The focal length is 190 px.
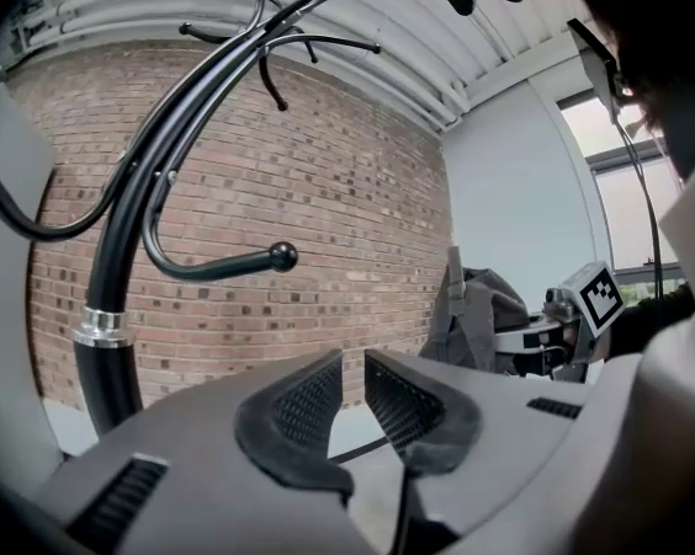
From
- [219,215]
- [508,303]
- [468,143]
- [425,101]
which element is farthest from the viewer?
[468,143]

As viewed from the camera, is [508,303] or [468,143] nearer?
[508,303]

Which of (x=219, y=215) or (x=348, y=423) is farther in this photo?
(x=348, y=423)

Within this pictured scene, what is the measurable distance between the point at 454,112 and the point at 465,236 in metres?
1.17

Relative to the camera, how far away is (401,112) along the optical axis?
127.2 cm

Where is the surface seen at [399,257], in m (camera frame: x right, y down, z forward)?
(0.333, -0.124, 1.149)

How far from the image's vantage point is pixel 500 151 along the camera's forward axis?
105.3 centimetres

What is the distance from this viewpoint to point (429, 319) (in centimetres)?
128.5

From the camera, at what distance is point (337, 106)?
94.7 centimetres

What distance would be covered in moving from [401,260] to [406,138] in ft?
3.48

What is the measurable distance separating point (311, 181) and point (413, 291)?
3.023 ft

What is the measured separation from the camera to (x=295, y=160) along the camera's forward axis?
82.2cm

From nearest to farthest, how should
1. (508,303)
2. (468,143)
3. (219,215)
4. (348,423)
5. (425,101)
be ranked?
1. (508,303)
2. (219,215)
3. (348,423)
4. (425,101)
5. (468,143)

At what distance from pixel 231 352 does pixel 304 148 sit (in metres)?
1.05

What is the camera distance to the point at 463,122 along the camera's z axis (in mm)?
1279

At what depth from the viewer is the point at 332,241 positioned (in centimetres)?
91.9

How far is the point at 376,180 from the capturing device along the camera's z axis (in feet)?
3.53

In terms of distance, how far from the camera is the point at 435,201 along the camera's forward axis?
1.39 meters

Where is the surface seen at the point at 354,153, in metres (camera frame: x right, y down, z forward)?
(0.039, -0.765, 1.000)

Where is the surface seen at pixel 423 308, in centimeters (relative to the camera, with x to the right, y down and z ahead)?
(53.3, 22.3, 125.4)

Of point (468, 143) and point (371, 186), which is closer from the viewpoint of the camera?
point (371, 186)

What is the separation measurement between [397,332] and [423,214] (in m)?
0.88

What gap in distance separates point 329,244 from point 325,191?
28.5 cm
